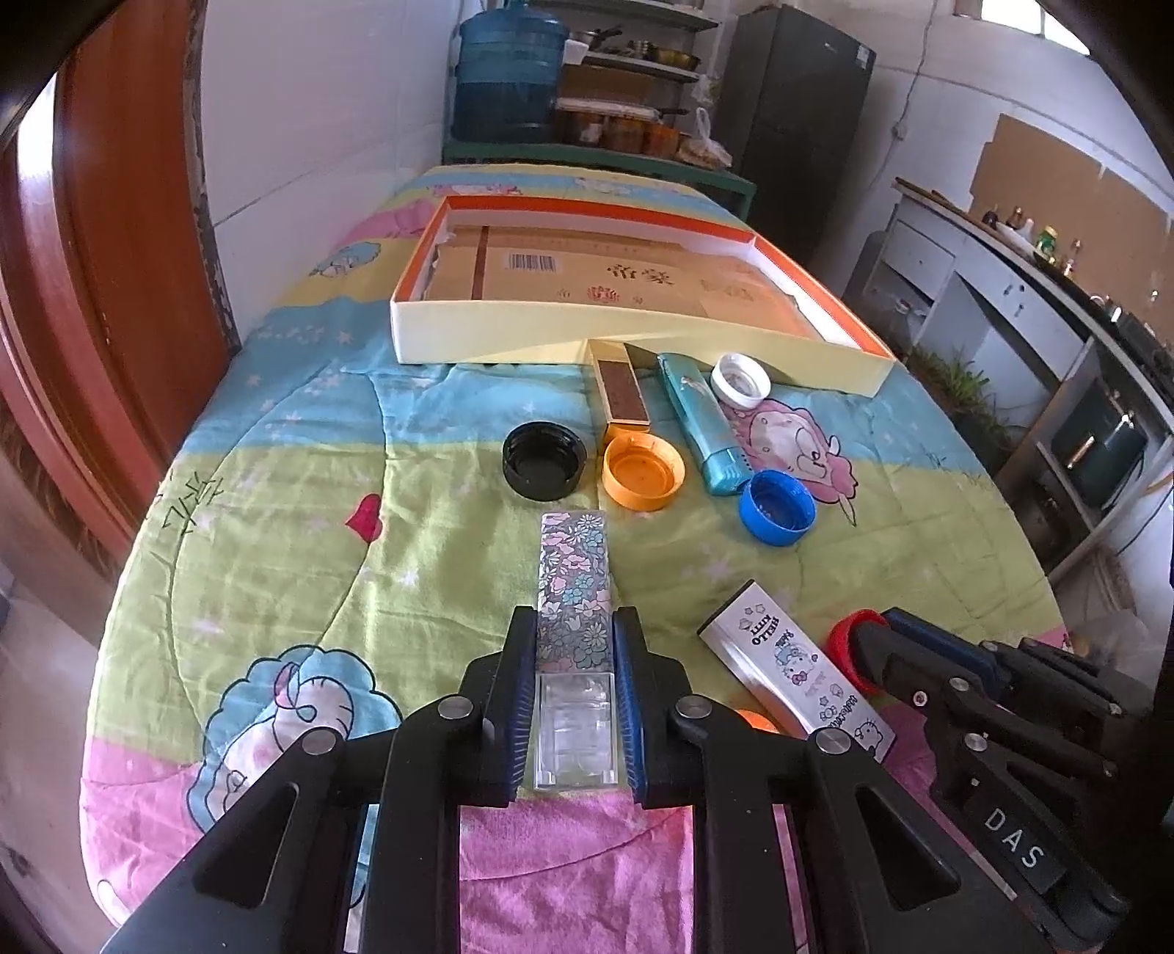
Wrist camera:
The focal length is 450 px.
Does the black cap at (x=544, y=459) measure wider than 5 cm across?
No
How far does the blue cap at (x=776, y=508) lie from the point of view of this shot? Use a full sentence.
The distance between the lens and the blue cap at (x=776, y=508) is 17.1 cm.
